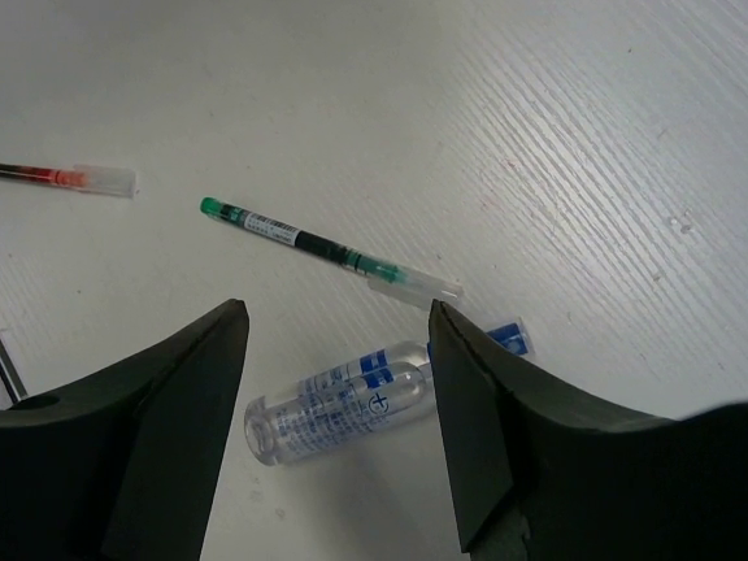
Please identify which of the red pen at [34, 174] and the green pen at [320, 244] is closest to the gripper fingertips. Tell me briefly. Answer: That would be the green pen.
